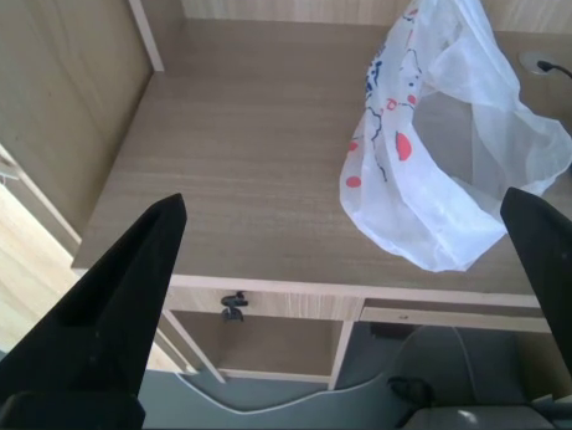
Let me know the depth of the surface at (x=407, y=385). That's 1011 mm.
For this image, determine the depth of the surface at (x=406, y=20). 469 mm or so.
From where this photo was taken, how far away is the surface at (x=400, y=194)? I'd estimate 409 mm.
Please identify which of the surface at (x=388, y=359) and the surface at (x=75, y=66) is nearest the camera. The surface at (x=75, y=66) is nearer the lens.
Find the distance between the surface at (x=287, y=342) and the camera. Around 981 mm.
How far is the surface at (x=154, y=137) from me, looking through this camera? Roughly 540 mm from the viewpoint.
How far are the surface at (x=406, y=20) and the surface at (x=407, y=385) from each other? 863 mm
